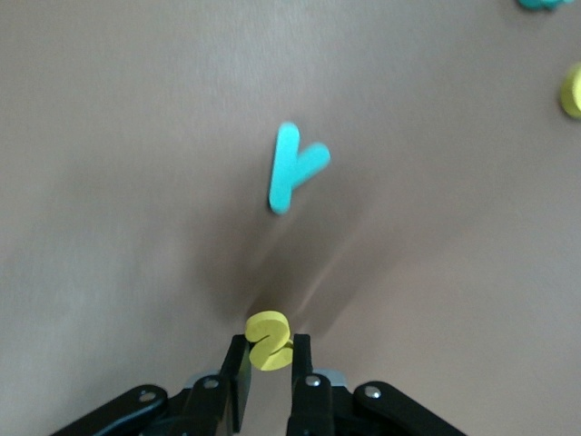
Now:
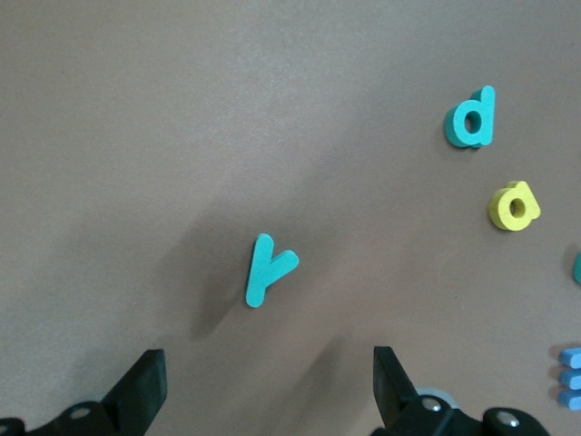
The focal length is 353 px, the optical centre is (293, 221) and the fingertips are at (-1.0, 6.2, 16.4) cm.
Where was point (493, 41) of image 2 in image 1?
out of view
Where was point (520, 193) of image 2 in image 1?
out of view
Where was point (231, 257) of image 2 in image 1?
[250, 157]
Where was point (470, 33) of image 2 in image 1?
out of view
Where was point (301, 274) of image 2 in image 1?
[333, 174]
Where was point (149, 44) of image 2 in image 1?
out of view
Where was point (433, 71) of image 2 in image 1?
out of view
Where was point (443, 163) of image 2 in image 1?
[507, 31]
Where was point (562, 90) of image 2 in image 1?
out of view
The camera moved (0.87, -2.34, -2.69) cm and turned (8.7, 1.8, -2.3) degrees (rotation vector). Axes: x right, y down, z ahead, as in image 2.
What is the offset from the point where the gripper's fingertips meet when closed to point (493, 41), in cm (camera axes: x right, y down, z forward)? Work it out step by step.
Same point in image 1: out of view, so can't triangulate
Depth by eye ≈ 19.3 cm
Right of the camera ≈ 11.1 cm
Down from the camera ≈ -10.0 cm
Offset = (right, down, depth) − fingertips = (11.1, -10.0, 19.3) − (-1.0, 6.2, 16.4) = (12.1, -16.2, 2.9) cm
Between the fingers? no
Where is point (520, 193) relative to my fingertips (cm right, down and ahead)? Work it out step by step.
Same point in image 1: out of view, so can't triangulate
Depth by eye ≈ 19.5 cm
Right of the camera ≈ 12.7 cm
Down from the camera ≈ -1.6 cm
Offset = (right, down, depth) − fingertips = (12.7, -1.6, 19.5) − (-1.0, 6.2, 16.4) = (13.7, -7.8, 3.1) cm
Between the fingers? no
